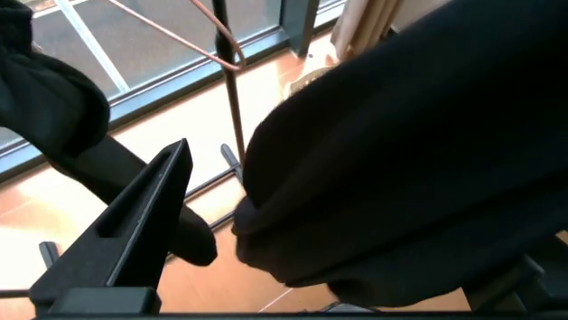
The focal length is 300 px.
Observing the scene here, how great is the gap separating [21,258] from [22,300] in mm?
155

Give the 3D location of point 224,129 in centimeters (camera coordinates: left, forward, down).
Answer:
(26.9, 132.0, -13.6)

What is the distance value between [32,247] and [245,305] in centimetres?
83.8

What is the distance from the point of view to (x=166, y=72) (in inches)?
53.54

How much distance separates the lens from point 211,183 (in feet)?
3.974

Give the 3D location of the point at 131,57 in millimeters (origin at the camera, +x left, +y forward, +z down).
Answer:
(637, 1205, -428)

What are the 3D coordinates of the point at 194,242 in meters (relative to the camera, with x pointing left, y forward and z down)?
(0.143, 0.465, 0.133)

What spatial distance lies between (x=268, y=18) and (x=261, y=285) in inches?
48.56

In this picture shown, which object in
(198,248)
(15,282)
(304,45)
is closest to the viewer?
(198,248)

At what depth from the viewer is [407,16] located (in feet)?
4.782

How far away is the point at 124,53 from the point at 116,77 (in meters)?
0.121

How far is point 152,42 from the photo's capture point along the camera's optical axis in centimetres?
120.6

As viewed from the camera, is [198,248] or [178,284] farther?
[178,284]

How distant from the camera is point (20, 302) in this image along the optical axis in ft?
3.287

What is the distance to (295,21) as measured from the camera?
1.387m

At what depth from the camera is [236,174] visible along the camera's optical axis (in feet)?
4.031

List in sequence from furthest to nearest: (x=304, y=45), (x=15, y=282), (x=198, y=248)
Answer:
(x=304, y=45) → (x=15, y=282) → (x=198, y=248)

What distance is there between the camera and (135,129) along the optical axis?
130.2cm

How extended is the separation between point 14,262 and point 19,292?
13.17 inches

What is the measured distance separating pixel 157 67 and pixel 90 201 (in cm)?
64.5

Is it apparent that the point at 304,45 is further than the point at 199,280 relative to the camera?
Yes

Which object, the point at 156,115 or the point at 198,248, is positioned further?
the point at 156,115

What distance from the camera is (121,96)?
4.277 feet
